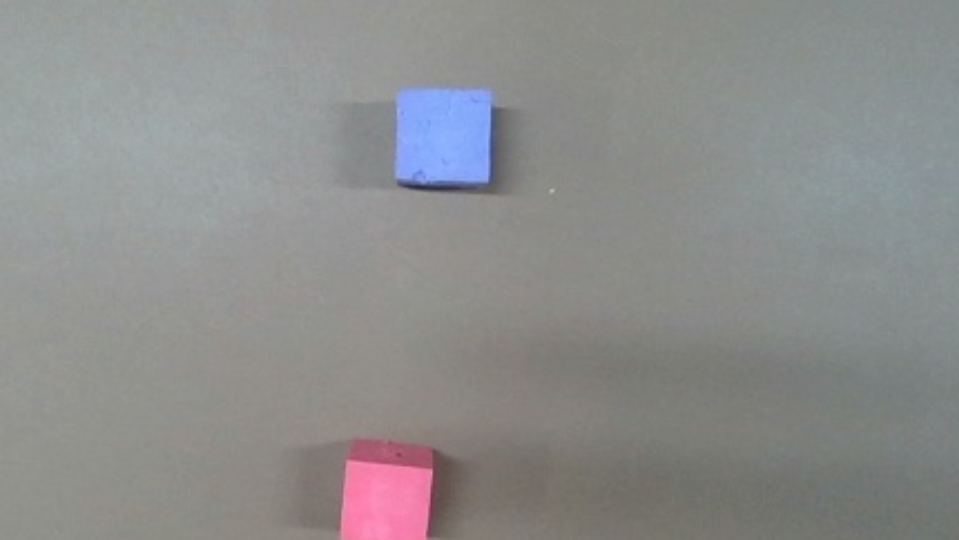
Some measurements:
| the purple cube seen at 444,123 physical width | 5.9 cm |
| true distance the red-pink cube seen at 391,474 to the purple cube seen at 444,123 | 23.6 cm |
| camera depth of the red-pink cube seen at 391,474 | 59.3 cm |
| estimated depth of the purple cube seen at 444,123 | 55.7 cm |
